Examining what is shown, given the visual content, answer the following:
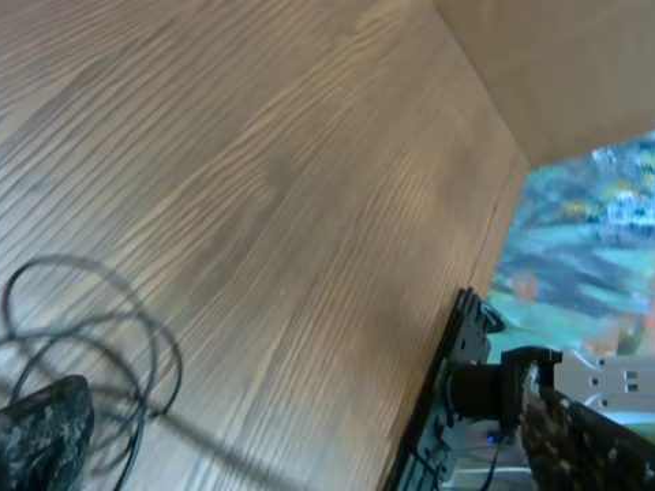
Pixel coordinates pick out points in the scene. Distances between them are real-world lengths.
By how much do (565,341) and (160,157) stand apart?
1204 millimetres

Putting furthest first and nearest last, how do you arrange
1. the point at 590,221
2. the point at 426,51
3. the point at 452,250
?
the point at 590,221 → the point at 426,51 → the point at 452,250

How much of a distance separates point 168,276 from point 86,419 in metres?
0.287

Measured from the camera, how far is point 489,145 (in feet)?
2.628

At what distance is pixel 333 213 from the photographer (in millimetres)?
509

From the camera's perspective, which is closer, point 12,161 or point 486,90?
point 12,161

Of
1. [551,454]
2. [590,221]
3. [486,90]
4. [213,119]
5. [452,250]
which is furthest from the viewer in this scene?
[590,221]

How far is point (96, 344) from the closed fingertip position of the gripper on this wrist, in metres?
0.282

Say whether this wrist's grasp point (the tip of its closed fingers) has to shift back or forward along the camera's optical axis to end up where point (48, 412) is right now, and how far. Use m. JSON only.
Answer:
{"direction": "back", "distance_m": 0.018}

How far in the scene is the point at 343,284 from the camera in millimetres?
497

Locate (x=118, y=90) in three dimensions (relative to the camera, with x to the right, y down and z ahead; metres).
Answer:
(-0.178, -0.132, 0.370)

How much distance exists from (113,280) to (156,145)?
12.5 cm

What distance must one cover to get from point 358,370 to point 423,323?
13.3cm

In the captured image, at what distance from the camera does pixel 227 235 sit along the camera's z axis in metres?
0.412

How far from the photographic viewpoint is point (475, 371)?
50.2cm

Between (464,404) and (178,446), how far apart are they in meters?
0.315

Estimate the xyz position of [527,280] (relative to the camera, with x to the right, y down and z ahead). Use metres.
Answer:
(0.508, 0.089, 1.141)

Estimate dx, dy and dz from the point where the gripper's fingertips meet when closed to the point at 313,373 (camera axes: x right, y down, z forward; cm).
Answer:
(-1.1, 9.4, 35.0)

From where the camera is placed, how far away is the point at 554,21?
71.3 cm

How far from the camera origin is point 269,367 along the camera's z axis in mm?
412

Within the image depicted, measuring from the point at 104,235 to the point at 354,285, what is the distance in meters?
0.270

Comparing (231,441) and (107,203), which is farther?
(231,441)

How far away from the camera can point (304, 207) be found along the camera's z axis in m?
0.482

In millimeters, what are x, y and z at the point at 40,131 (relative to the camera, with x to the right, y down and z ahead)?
(-216, -86, 324)

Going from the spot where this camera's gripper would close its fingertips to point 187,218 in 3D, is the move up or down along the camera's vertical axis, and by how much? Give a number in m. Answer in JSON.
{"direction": "up", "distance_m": 0.057}

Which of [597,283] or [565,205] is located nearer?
[565,205]

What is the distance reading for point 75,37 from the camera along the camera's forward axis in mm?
356
